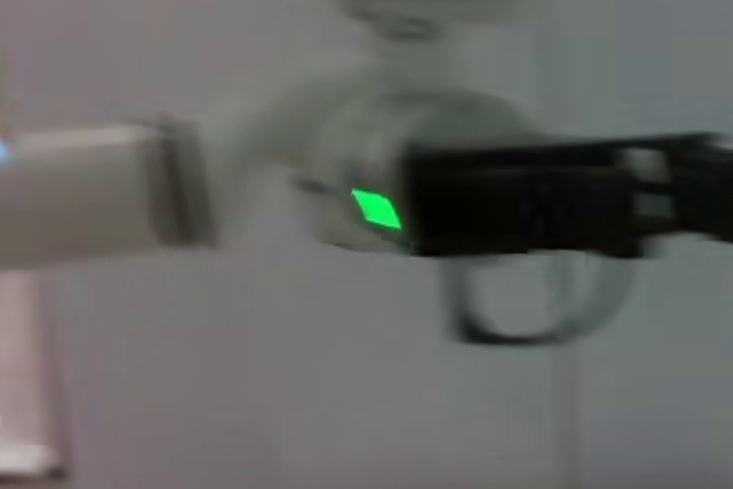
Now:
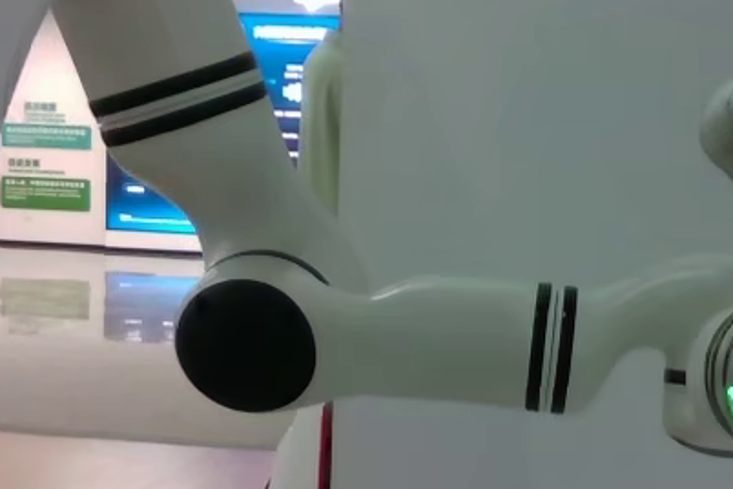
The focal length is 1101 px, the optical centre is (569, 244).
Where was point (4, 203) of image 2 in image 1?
out of view
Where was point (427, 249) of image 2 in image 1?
[48, 95]
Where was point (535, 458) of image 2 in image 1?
[204, 298]
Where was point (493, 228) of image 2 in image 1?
[120, 67]
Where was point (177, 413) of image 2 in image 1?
out of view
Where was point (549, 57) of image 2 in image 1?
out of view
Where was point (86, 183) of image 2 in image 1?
out of view
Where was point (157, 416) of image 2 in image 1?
out of view
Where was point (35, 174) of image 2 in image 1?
out of view
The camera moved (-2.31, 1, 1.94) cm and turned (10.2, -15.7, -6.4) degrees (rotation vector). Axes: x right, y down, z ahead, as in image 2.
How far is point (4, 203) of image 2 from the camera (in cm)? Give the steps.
Match in image 1: out of view, so can't triangulate
Depth by eye ≈ 412.4 cm
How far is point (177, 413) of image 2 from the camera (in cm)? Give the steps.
Match in image 1: out of view, so can't triangulate
Depth by eye ≈ 267.0 cm
